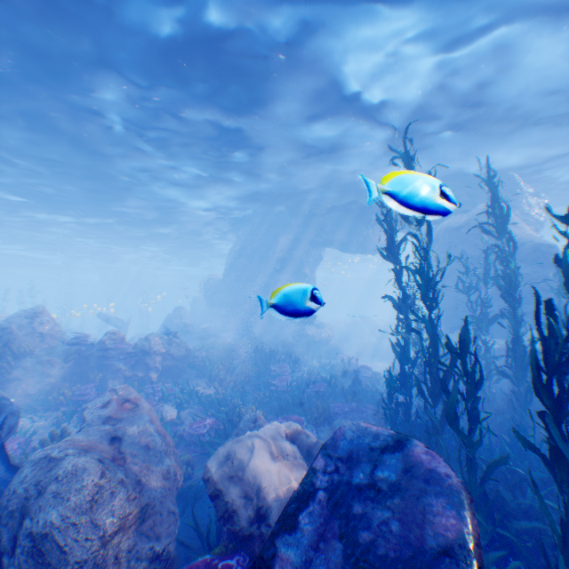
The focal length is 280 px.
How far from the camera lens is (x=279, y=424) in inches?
237

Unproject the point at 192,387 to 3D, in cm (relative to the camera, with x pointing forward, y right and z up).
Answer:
(1248, -404, -451)

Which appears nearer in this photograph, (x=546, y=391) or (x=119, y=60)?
(x=546, y=391)

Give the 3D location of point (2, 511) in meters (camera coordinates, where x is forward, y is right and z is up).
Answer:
(4.15, -4.12, -3.32)

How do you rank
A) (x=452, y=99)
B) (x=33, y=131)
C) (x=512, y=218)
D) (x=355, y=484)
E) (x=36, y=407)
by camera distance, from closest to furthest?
(x=355, y=484), (x=36, y=407), (x=452, y=99), (x=33, y=131), (x=512, y=218)

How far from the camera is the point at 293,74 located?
400 inches

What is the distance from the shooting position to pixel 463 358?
4.69 m

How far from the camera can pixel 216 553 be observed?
4.20 m

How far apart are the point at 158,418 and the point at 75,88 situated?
1225cm

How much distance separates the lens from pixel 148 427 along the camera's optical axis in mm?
6738

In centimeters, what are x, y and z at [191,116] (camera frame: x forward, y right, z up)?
(1231, -402, 725)

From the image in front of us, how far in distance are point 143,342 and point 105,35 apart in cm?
1134

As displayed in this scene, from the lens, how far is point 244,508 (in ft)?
14.0

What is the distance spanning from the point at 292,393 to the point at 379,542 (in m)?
10.7

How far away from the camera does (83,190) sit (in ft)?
64.2

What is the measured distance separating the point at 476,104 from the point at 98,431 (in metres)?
16.9

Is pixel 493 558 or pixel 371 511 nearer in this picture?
pixel 371 511

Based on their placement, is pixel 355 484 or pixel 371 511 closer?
pixel 371 511

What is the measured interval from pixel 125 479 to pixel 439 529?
4747 mm

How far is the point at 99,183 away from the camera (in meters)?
18.5

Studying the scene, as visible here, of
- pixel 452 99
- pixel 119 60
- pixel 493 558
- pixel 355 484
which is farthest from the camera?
pixel 452 99

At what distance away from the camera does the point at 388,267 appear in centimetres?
5450

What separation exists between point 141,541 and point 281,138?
14.7m
